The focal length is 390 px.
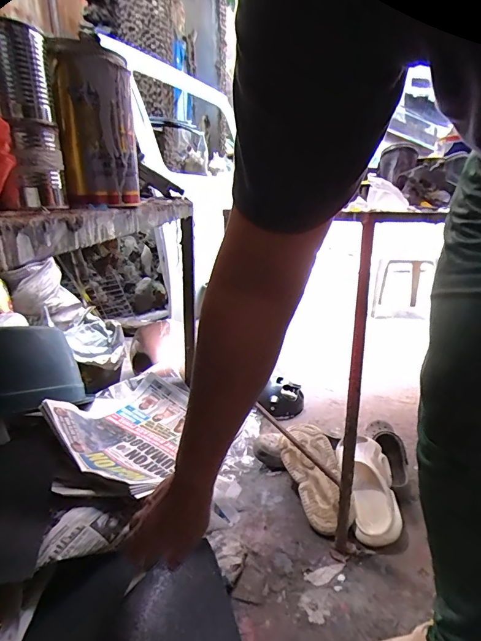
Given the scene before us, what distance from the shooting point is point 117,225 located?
387mm

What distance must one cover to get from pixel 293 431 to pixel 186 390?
341 millimetres

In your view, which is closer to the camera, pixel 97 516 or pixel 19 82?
pixel 19 82

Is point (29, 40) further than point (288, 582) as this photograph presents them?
No

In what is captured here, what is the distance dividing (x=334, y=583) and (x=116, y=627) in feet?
1.53

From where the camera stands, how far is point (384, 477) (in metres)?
0.95

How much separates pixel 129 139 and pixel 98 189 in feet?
0.20

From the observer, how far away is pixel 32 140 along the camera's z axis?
324 millimetres

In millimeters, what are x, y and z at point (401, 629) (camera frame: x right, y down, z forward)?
(289, 553, 697)

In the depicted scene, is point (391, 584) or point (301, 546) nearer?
point (391, 584)

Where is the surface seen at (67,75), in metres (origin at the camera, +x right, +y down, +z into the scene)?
(-0.160, -0.228, 0.361)

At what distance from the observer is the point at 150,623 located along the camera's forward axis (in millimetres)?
505

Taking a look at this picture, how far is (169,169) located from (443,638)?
2.73 meters

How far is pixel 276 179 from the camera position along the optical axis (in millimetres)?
298

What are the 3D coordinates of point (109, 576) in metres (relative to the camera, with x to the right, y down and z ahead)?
(-0.186, 0.363, 0.552)

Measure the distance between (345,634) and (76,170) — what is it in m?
0.85

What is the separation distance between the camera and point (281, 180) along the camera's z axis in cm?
29.9

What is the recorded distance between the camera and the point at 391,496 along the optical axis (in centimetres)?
91.9

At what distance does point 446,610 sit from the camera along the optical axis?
59.0 cm

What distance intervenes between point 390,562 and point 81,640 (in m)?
0.62

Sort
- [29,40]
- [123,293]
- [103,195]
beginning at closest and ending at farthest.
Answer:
1. [29,40]
2. [103,195]
3. [123,293]

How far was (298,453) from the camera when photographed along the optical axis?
1.03 metres

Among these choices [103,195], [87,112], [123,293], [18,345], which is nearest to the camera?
[87,112]
